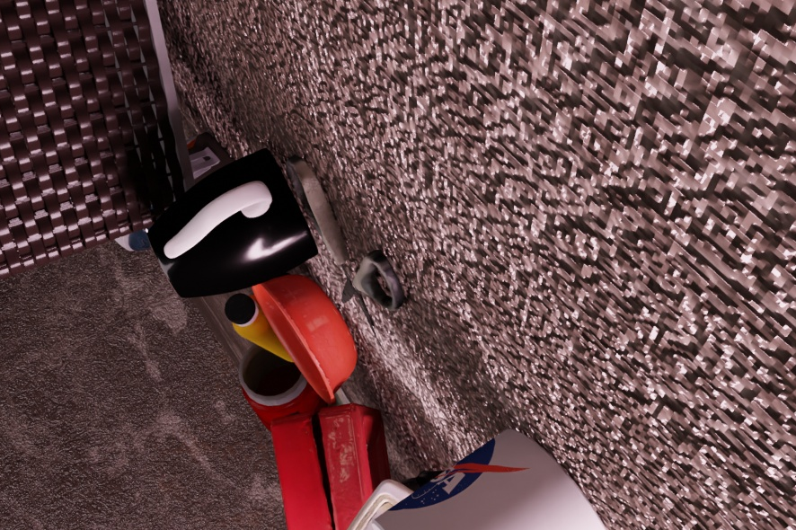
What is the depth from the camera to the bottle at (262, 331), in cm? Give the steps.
Edges: (242, 292), (285, 360)
Real size across the line of sight ≈ 8.0 cm
Size in pixels = √((285 − 242)² + (360 − 292)²) = 80 px
Focal length ≈ 820 px
Depth = focal length × real size / size in pixels = 820 × 8.0 / 80 = 82.0 cm
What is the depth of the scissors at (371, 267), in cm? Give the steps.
Edges: (293, 155), (384, 308)
Real size across the line of sight ≈ 11.5 cm
Size in pixels = √((384 − 293)² + (308 − 155)²) = 178 px
Depth = focal length × real size / size in pixels = 820 × 11.5 / 178 = 53.0 cm
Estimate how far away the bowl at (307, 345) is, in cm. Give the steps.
Edges: (256, 285), (333, 403)
Real size across the line of sight ≈ 12.2 cm
Size in pixels = √((333 − 256)² + (403 − 285)²) = 141 px
Depth = focal length × real size / size in pixels = 820 × 12.2 / 141 = 71.0 cm
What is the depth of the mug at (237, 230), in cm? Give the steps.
Edges: (162, 266), (296, 198)
Real size across the line of sight ≈ 10.2 cm
Size in pixels = √((296 − 162)² + (266 − 198)²) = 150 px
Depth = focal length × real size / size in pixels = 820 × 10.2 / 150 = 55.8 cm
